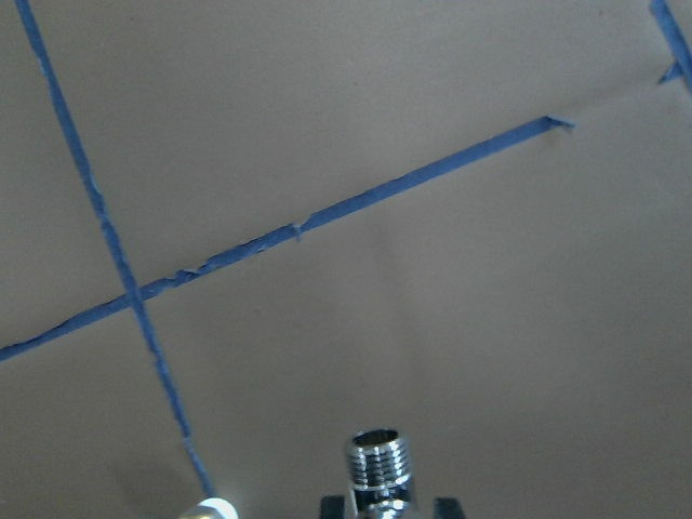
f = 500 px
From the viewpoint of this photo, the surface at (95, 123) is 14.2 inches away.
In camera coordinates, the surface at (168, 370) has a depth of 13.7 inches.
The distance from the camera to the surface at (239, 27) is 13.7 inches.
